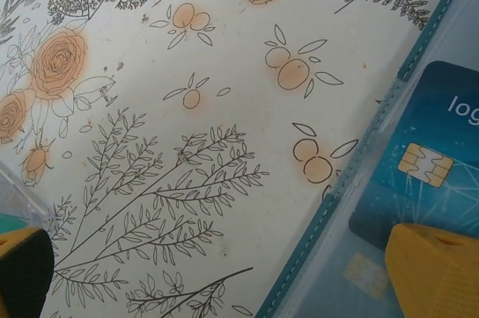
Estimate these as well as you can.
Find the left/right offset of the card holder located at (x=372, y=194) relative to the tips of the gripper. 5cm to the right.
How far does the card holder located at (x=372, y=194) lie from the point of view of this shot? Approx. 10cm.
